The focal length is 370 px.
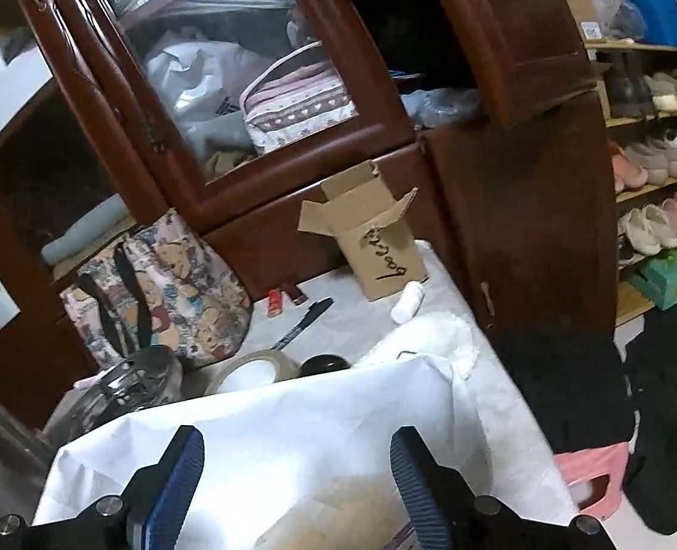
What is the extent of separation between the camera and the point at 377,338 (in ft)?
1.350

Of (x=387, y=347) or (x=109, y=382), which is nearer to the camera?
(x=387, y=347)

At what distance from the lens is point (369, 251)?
44.9 cm

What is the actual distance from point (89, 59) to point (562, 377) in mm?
925

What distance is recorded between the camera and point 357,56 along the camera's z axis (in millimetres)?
487

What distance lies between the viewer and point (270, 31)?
1.663 feet

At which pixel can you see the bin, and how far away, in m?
[302, 420], 0.227 m

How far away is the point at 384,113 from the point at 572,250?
17.39 inches

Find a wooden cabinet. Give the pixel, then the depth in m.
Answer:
(242, 101), 0.543 m

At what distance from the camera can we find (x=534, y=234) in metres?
0.603

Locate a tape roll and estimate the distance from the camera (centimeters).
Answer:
(248, 371), 38.8 centimeters

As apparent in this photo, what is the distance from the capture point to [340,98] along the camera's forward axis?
526 millimetres

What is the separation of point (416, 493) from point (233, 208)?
1.771 feet

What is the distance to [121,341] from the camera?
480 millimetres

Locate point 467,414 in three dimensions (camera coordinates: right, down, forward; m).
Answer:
(0.065, 0.065, 0.164)

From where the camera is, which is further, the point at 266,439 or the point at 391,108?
the point at 391,108

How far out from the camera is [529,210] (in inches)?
22.93

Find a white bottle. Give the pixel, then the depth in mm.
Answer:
[407, 302], 414 mm

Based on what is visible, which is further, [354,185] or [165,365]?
[354,185]

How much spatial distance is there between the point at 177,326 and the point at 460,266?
18.36 inches

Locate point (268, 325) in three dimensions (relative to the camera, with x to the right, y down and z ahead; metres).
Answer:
(-0.104, 0.074, 0.539)
